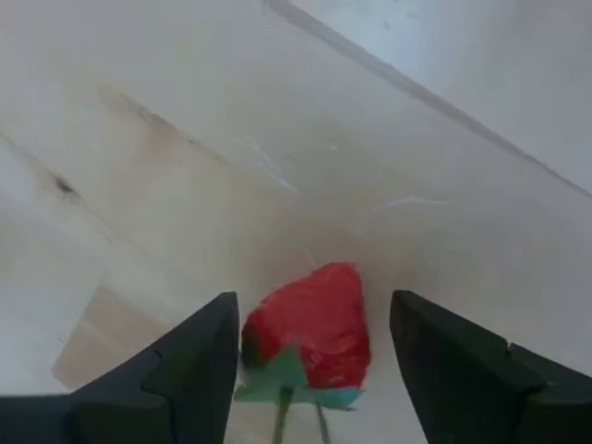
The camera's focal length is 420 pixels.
Euclidean distance to the red strawberry at (307,325) from fingertips: 20 mm
